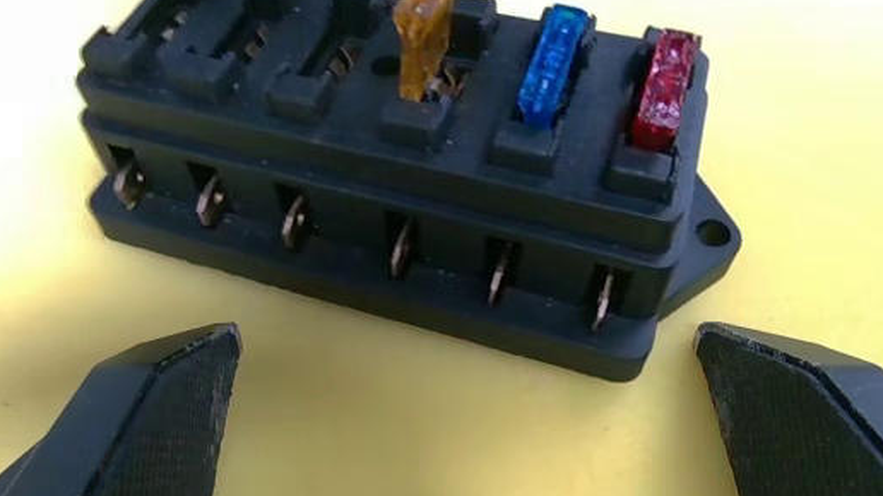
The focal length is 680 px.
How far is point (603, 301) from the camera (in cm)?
9.6
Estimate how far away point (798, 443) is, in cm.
7.5
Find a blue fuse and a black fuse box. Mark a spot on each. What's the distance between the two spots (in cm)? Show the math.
Blue fuse: pixel (567, 21), depth ~ 9.5 cm
Black fuse box: pixel (266, 156), depth ~ 10.1 cm
Difference across the image ~ 4.7 cm
Depth difference = 10.1 - 9.5 = 0.6 cm
Total distance = sqrt(difference across the image**2 + depth difference**2) = sqrt(4.7**2 + 0.6**2) = 4.7 cm
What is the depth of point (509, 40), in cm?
10.2
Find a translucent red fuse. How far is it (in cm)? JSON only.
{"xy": [657, 118], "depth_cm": 8.5}
